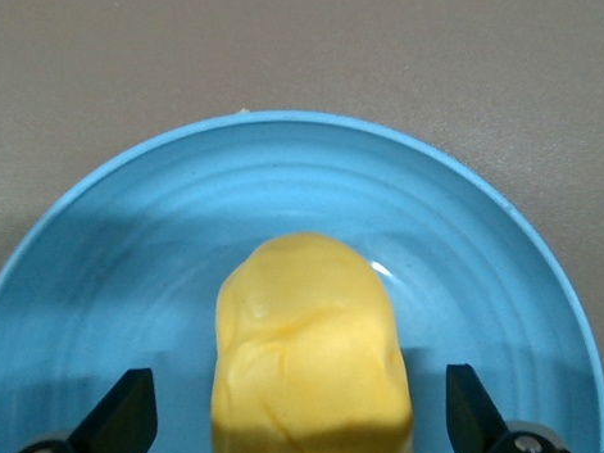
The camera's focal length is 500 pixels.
L/R of the plate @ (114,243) w.r.t. gripper: left
the potato sideways distance from gripper (centimeters; count left as positive): -0.5
wrist-cam vertical offset from the gripper's centerline to the plate (centimeters; positive means down): -4.8
